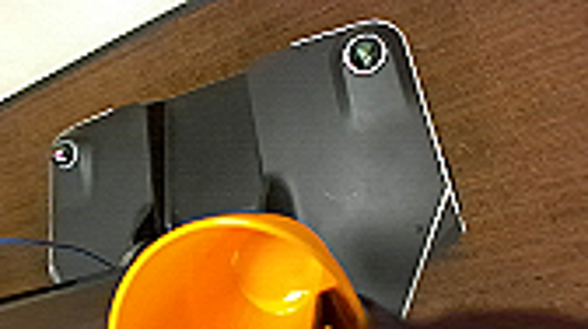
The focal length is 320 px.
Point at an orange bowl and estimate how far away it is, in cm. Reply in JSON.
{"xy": [236, 281], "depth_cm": 17.7}
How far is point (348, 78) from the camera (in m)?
0.430
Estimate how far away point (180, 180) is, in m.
0.531
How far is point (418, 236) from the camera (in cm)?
37.3
